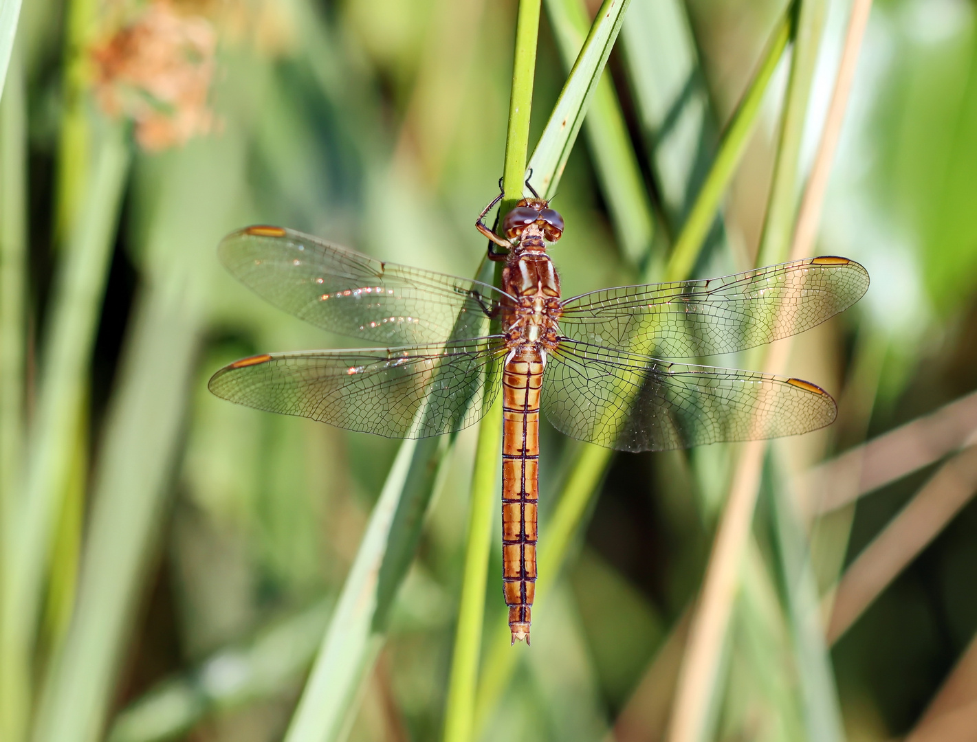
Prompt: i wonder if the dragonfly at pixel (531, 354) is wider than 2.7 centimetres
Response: yes

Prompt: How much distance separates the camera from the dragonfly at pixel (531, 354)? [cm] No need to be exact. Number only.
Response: 10

